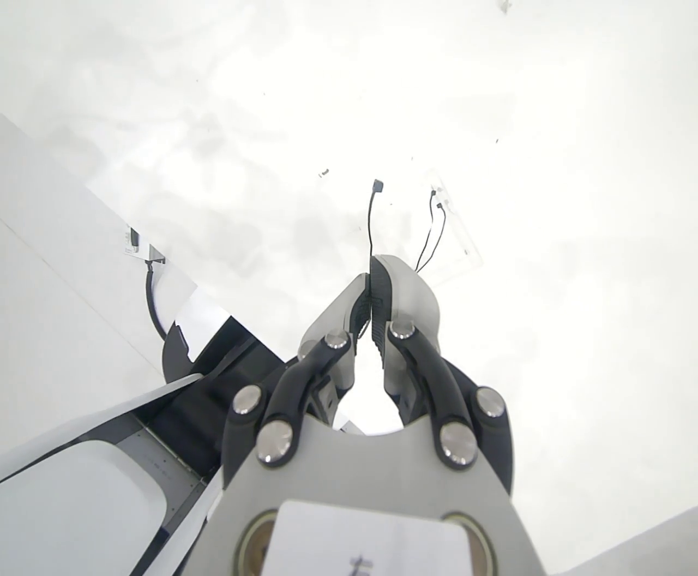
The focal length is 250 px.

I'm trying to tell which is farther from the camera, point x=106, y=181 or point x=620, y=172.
Point x=106, y=181
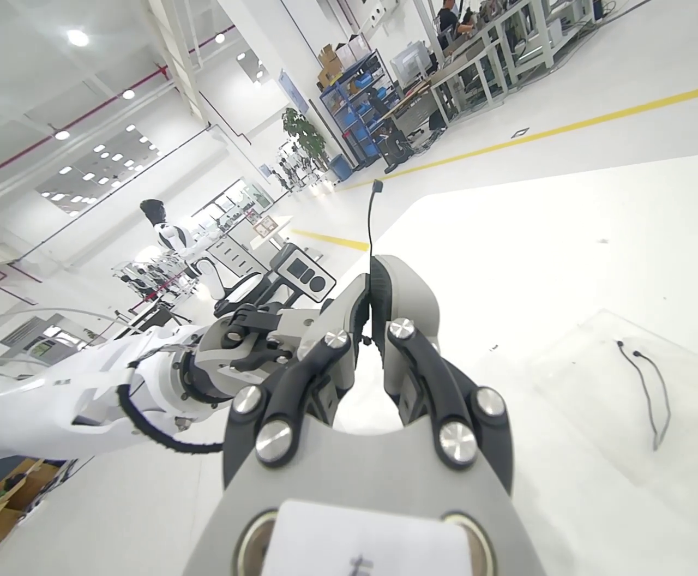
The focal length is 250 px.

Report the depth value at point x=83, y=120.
493.4 cm
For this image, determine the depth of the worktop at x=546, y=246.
37.2 cm
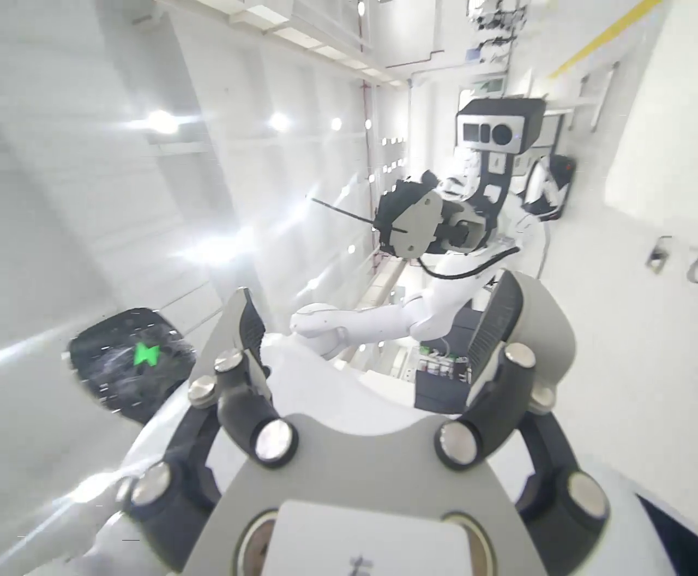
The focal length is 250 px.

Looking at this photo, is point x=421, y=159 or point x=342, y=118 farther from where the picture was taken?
Point x=421, y=159
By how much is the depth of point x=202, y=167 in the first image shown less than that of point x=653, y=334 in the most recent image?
97.5 cm
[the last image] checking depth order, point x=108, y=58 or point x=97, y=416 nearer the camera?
Point x=108, y=58
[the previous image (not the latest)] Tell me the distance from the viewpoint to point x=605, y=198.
37.0 cm
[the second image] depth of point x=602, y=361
23.8 cm
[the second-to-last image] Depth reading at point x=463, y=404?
6.5 cm
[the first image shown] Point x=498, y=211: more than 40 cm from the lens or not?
No
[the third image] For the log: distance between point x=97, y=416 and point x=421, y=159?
806.2 cm
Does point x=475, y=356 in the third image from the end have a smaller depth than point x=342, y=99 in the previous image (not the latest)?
Yes
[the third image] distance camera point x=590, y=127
225.2 cm
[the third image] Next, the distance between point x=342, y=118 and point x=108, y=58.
472.2 cm
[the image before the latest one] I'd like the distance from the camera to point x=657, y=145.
129.1 cm
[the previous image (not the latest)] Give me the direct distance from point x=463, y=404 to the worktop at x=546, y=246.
40.0 cm
